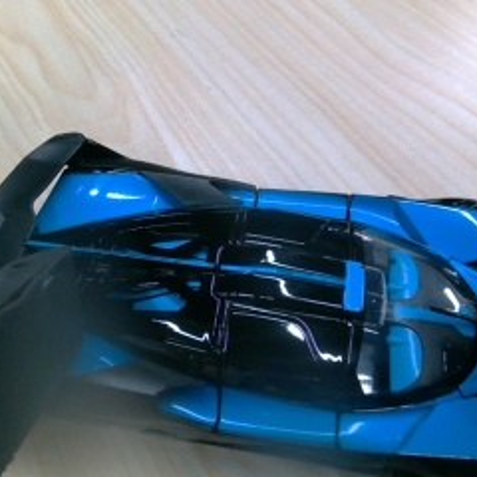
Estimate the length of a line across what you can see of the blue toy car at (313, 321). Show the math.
Real span ≈ 6.2 cm
Edge pixels: (294, 441), (335, 194)
Span in the image = √((335 − 294)² + (441 − 194)²) = 250 px
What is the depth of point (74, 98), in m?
0.174
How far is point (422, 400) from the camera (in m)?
0.089
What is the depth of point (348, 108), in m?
0.165
